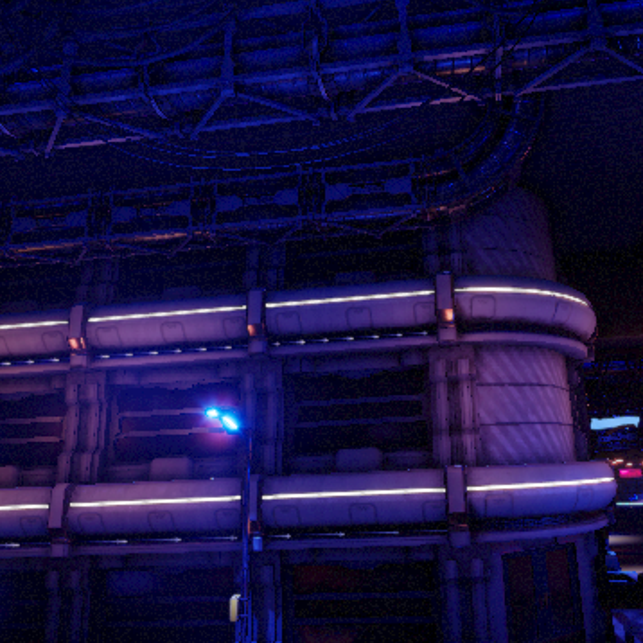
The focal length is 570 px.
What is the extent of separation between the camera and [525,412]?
14.0 meters

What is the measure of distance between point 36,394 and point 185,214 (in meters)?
7.88

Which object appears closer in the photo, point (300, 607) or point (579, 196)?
point (300, 607)

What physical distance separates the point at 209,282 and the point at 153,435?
4456mm

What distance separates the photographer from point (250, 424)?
1533 centimetres

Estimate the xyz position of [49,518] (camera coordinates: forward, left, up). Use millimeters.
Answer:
(15224, 6442, -4793)

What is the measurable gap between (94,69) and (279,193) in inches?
171

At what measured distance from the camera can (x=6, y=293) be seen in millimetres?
19023

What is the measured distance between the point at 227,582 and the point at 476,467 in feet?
23.0

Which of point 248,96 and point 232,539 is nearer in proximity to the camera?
point 248,96

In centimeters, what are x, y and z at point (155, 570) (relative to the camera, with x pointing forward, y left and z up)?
(1546, 407, -633)

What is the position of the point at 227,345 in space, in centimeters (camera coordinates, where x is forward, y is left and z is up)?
(1563, 233, -64)

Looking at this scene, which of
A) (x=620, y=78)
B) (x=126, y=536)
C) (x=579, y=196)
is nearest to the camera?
(x=620, y=78)

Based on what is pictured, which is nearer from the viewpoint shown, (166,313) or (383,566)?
(383,566)

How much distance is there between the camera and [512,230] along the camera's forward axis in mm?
15260

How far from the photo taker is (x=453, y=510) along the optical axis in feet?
41.0

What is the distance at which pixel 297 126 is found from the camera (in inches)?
547

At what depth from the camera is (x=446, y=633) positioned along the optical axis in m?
12.9

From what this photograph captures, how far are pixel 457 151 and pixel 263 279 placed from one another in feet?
21.5

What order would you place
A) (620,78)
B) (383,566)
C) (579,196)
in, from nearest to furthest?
(620,78) < (383,566) < (579,196)

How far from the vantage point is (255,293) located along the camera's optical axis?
15.1 meters

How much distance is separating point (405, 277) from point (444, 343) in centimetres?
244

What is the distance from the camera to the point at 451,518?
12.5 meters
